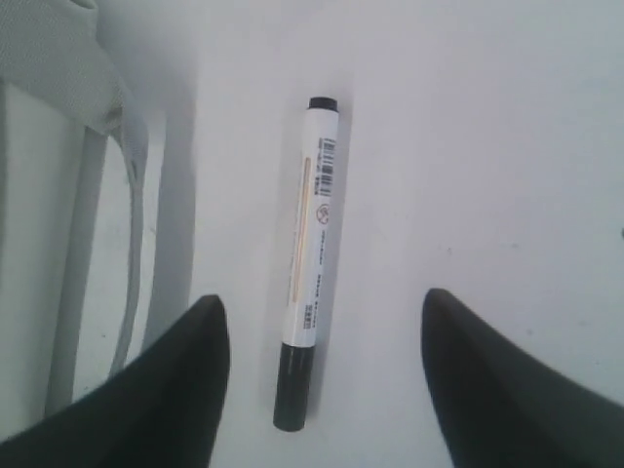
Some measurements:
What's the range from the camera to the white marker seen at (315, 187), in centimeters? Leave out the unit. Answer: 20.6
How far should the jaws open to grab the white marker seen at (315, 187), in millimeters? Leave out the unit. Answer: 14
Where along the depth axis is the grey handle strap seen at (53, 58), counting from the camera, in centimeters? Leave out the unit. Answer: 20.2
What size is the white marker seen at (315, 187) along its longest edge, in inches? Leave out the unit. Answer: 5.4
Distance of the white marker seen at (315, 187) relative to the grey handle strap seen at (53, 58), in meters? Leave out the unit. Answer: 0.121
